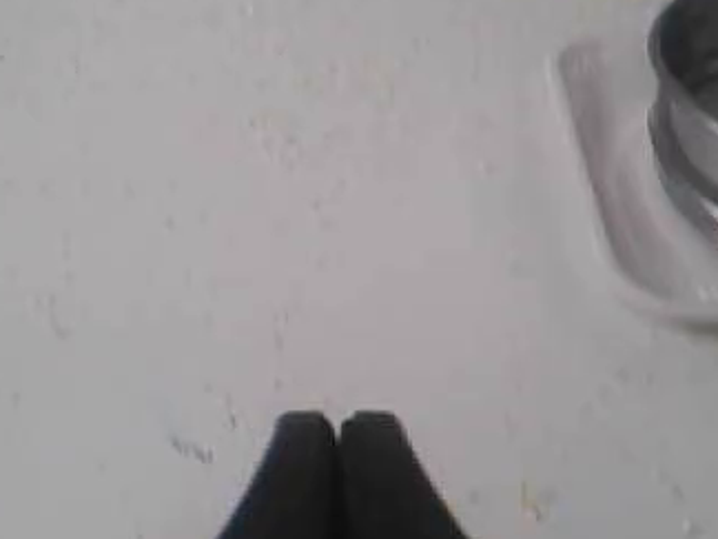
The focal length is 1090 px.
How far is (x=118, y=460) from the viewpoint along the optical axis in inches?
12.94

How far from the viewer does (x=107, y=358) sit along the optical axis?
0.363 m

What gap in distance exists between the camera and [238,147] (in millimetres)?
465

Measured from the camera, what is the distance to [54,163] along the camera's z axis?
1.507 feet

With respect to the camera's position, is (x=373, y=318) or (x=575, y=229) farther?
(x=575, y=229)

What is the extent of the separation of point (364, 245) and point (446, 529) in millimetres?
318

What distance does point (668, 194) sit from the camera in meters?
0.428

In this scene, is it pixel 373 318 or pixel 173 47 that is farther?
pixel 173 47

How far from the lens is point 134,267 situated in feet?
1.317

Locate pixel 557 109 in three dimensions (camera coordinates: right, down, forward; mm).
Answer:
(86, -69, 471)

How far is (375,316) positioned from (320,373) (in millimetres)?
34

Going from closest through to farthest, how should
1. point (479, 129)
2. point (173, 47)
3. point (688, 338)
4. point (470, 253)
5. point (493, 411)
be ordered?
point (493, 411), point (688, 338), point (470, 253), point (479, 129), point (173, 47)

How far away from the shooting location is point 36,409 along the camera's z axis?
346 mm

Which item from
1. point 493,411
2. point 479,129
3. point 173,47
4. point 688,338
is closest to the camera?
point 493,411

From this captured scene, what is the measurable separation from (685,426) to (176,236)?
196mm

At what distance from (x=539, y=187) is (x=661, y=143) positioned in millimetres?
49

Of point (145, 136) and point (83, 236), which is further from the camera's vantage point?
point (145, 136)

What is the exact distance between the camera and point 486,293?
1.268 feet

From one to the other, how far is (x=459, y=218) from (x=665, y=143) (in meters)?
0.084

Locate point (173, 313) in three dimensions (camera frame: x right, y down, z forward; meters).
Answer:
(-0.065, 0.015, 0.381)

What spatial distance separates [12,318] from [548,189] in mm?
210

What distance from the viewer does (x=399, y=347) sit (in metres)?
0.366

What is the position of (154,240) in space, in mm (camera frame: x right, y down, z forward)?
(-78, -11, 415)
